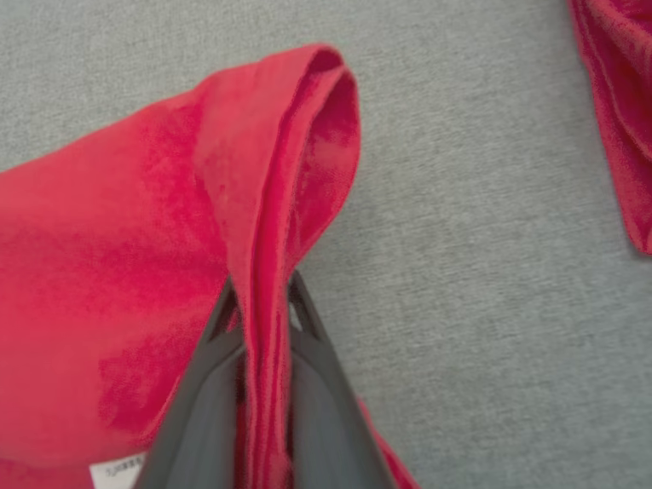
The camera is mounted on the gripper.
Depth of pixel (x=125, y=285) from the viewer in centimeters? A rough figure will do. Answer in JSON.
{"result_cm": 12}
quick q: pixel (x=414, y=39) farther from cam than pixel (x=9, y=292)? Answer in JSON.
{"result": true}
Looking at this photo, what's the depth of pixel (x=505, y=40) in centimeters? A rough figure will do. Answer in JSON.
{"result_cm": 18}
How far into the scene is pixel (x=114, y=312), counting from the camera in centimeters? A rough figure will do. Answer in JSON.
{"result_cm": 12}
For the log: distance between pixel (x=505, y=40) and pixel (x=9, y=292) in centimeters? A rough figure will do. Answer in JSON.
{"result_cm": 21}
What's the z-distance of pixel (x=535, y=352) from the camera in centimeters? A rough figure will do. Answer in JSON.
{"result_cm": 14}
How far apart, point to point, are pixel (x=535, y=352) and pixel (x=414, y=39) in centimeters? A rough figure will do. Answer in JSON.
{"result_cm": 12}
